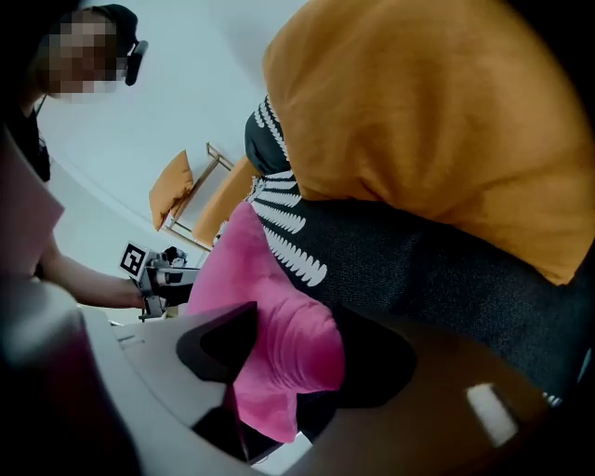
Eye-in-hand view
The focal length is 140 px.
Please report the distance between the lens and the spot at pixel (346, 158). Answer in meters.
approx. 0.173m
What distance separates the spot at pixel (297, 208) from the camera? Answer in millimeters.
approx. 368mm
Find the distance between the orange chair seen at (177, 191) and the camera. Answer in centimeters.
approx. 74.1cm
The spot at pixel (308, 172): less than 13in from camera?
yes
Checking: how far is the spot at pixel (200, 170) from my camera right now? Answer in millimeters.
approx. 1045mm
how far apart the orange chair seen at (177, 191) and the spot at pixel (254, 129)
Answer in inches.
approx. 26.0in
